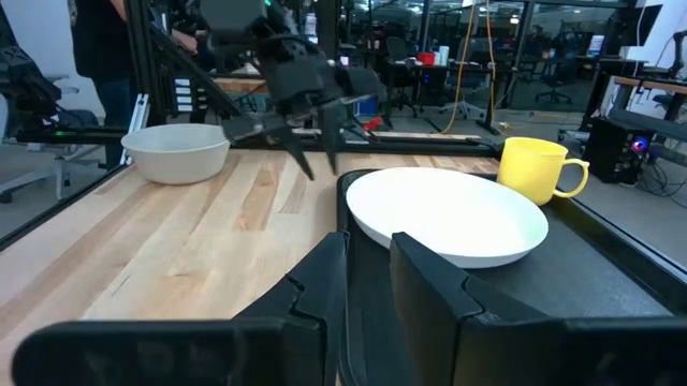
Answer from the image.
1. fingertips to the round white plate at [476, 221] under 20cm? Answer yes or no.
No.
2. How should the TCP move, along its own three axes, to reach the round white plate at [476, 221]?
16.6cm to the right, 14.3cm down, 32.8cm forward.
